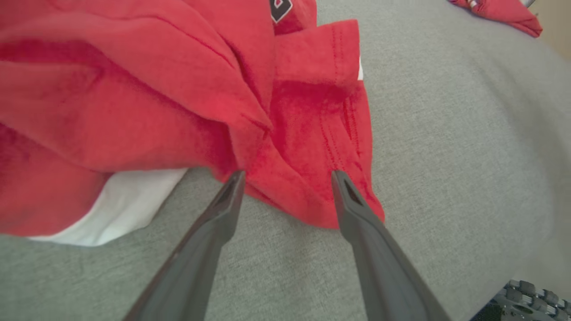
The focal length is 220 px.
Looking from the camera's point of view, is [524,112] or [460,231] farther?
[524,112]

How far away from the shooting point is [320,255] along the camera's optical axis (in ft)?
0.40

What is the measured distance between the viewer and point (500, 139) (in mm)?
186

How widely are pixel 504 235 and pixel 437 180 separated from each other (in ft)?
0.19

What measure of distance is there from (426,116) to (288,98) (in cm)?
12.4

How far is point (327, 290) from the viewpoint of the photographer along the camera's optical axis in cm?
11.5

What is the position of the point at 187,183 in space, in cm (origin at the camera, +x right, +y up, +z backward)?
(-5.6, -1.7, -12.6)

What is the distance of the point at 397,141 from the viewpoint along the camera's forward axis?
0.538 feet

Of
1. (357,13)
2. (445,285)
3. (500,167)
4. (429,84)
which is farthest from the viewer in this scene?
(357,13)

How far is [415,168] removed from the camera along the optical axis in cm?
15.7

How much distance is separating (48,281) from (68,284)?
11 millimetres

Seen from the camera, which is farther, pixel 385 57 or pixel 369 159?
pixel 385 57

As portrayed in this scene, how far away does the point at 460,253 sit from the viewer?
5.32 inches

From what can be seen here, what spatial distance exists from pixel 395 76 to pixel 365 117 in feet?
0.25

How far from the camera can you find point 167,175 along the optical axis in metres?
0.11

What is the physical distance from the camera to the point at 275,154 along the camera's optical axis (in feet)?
0.41

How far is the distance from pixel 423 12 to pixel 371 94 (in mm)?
215

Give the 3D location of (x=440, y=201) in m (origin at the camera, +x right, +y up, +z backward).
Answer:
(0.108, -0.032, -0.148)

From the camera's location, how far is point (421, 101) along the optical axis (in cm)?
18.9

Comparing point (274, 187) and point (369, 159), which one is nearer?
point (274, 187)

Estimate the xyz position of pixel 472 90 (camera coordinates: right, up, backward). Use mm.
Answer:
(188, 64, -212)

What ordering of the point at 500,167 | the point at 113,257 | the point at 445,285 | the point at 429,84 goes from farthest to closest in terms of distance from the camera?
1. the point at 429,84
2. the point at 500,167
3. the point at 445,285
4. the point at 113,257
